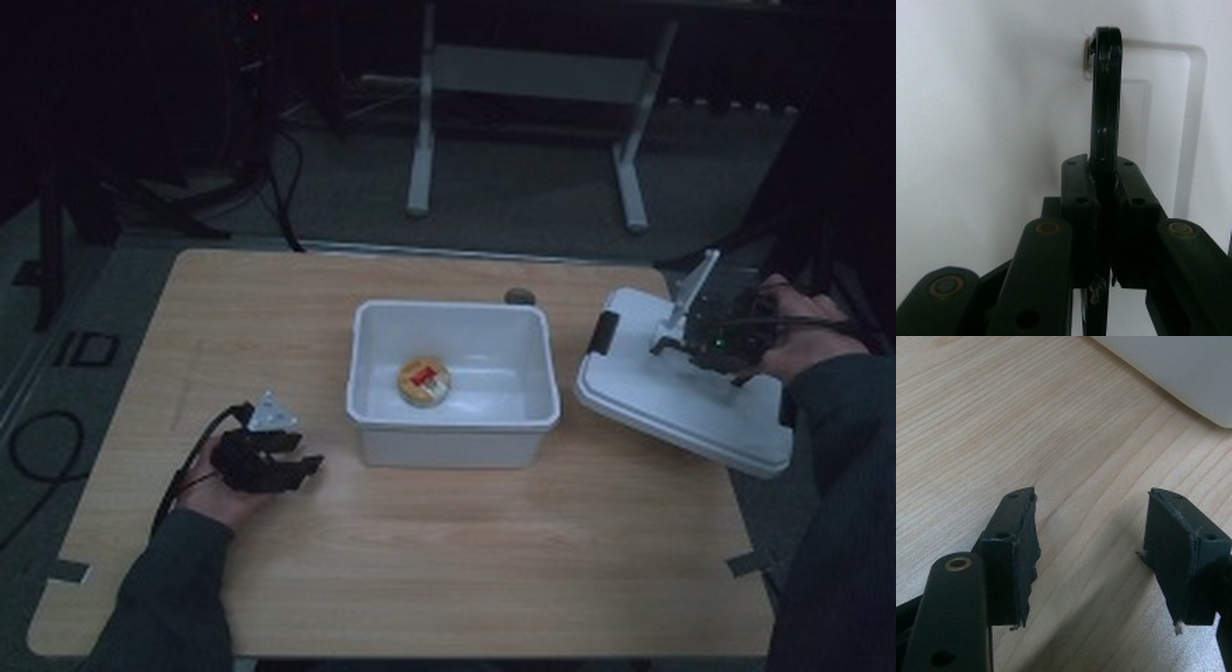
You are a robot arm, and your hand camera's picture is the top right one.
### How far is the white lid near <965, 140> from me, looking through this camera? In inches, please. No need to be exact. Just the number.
8

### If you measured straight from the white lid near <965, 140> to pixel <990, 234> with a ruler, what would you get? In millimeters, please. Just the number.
65

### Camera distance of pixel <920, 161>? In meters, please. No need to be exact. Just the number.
0.19

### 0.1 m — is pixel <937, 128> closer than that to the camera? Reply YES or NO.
NO

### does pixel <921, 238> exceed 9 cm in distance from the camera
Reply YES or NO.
YES

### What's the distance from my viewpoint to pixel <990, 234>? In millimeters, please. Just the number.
207

